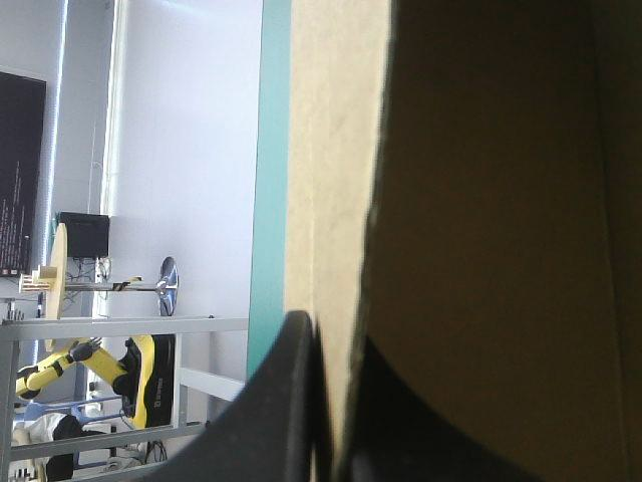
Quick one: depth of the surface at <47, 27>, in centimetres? The surface at <47, 27> sits about 391.6 centimetres away.
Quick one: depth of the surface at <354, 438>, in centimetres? The surface at <354, 438> sits about 6.8 centimetres away.
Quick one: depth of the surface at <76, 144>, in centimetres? The surface at <76, 144> sits about 395.8 centimetres away.
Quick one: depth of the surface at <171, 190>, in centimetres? The surface at <171, 190> sits about 307.2 centimetres away.
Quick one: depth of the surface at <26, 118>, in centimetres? The surface at <26, 118> sits about 378.2 centimetres away.
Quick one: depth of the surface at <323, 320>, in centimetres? The surface at <323, 320> sits about 9.2 centimetres away.
